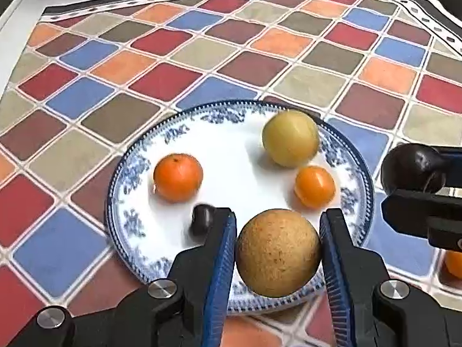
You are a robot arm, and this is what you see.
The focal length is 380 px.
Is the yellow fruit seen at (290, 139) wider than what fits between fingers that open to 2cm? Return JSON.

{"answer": true}

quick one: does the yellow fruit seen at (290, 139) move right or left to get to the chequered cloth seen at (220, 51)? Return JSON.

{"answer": "left"}

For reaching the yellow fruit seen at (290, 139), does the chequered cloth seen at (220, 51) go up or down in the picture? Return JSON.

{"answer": "down"}

